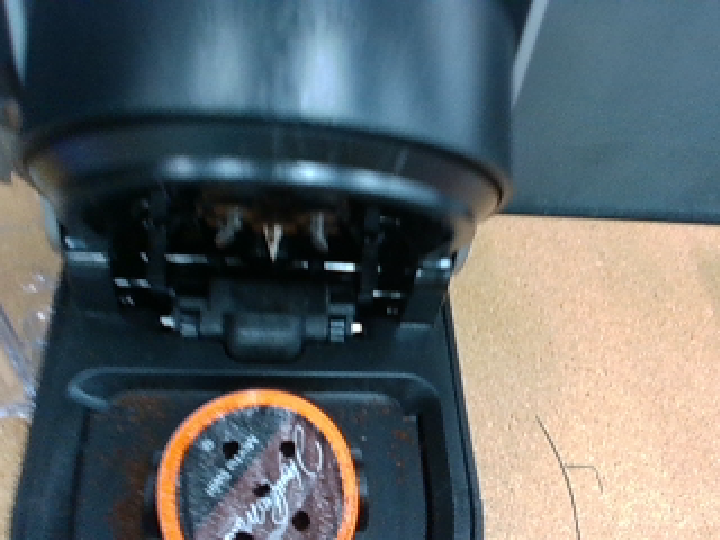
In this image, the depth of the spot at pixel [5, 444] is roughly 44 centimeters.
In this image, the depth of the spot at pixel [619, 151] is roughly 61 centimeters.
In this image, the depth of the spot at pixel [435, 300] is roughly 21 centimeters.
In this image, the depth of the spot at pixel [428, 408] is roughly 21 centimeters.
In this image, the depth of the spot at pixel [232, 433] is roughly 18 centimeters.
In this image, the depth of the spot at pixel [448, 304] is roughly 22 centimeters.
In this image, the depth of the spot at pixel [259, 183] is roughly 12 centimeters.
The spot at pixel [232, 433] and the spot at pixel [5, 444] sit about 33 centimeters from each other.
